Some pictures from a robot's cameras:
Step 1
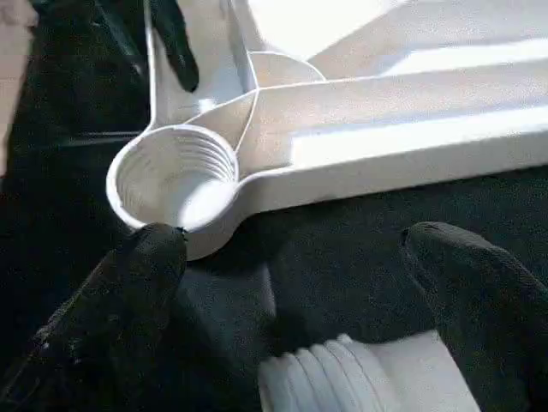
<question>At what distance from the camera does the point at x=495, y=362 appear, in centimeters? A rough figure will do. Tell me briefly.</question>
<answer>6 cm from the camera.</answer>
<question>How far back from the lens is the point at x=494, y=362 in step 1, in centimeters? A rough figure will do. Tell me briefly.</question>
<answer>About 6 cm.</answer>
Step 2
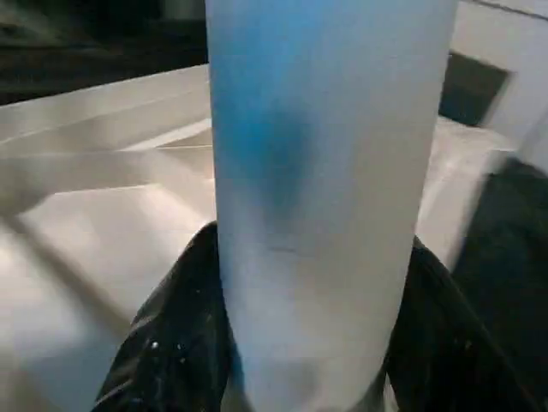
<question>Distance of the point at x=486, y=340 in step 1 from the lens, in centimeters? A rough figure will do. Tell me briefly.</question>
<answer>That's 6 cm.</answer>
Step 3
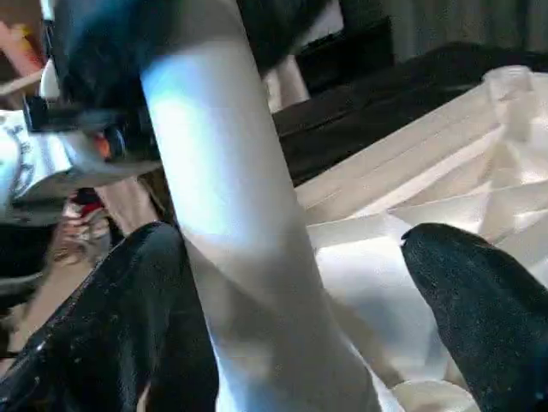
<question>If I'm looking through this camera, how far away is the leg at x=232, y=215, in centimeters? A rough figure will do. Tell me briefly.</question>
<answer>About 9 cm.</answer>
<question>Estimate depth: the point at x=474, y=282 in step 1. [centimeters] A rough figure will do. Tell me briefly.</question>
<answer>It's about 6 cm away.</answer>
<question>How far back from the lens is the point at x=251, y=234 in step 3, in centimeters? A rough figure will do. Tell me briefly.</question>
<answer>I'd estimate 9 cm.</answer>
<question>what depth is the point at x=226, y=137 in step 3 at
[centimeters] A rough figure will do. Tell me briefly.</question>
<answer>Around 9 cm.</answer>
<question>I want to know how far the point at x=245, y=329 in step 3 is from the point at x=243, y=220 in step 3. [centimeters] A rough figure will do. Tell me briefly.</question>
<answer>Estimated: 3 cm.</answer>
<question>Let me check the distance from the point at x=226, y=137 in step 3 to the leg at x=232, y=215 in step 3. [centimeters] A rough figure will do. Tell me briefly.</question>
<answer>Best guess: 2 cm.</answer>
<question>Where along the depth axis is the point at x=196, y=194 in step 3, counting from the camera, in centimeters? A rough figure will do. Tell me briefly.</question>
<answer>About 10 cm from the camera.</answer>
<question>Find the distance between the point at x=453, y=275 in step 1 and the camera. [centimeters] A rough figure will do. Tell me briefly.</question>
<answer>The point at x=453, y=275 in step 1 sits about 7 cm away.</answer>
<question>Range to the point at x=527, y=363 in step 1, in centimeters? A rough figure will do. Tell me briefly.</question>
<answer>It's about 5 cm away.</answer>
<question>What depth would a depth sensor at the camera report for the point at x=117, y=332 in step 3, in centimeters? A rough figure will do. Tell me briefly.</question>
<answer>It's 6 cm away.</answer>
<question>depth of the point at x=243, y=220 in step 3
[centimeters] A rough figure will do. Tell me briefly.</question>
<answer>I'd estimate 9 cm.</answer>
